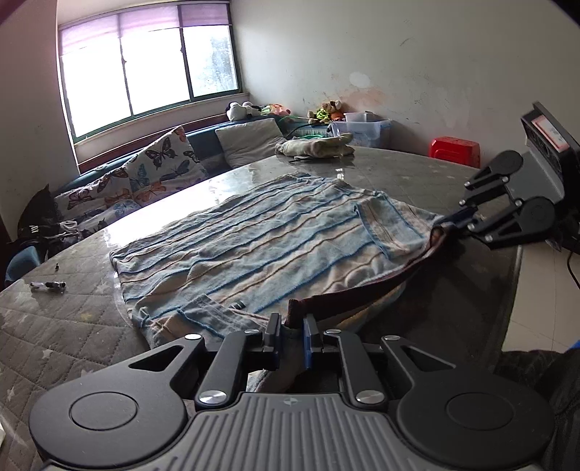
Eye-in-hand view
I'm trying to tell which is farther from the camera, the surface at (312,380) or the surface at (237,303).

The surface at (237,303).

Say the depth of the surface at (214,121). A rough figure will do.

About 95 inches.

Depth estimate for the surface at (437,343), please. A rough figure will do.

About 8 inches.

